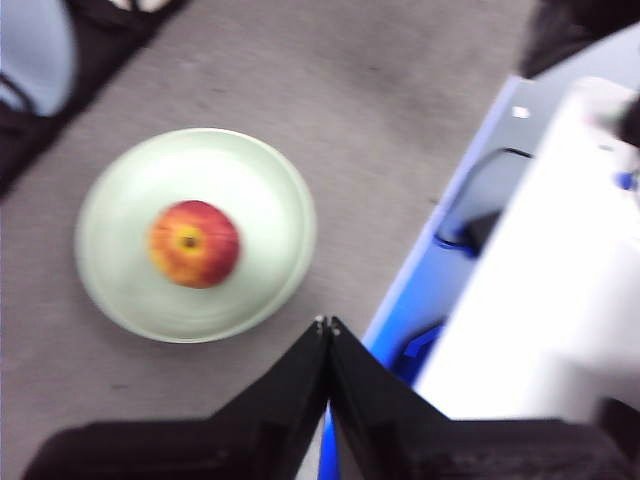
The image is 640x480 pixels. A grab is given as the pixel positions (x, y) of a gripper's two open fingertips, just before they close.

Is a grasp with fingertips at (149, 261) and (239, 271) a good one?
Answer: Yes

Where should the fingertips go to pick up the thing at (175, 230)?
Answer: [[155, 284], [240, 213]]

